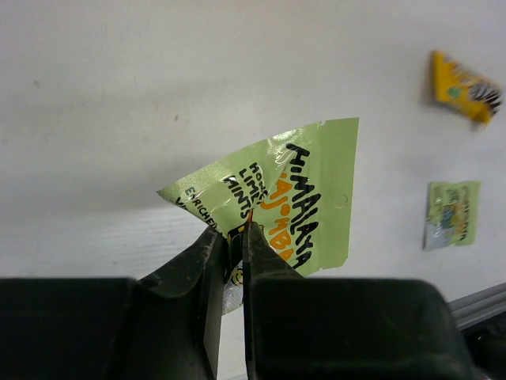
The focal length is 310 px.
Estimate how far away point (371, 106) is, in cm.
33.3
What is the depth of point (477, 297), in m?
0.471
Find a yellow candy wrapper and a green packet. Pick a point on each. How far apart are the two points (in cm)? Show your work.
Yellow candy wrapper: at (473, 94), depth ≈ 36.4 cm
Green packet: at (452, 202), depth ≈ 40.6 cm
Offset across the image ≈ 12.9 cm
Depth offset = 40.6 - 36.4 = 4.2 cm
Total distance = √(offset across the image² + depth offset²) = √(12.9² + 4.2²) = 13.6 cm
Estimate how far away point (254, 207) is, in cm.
13.6
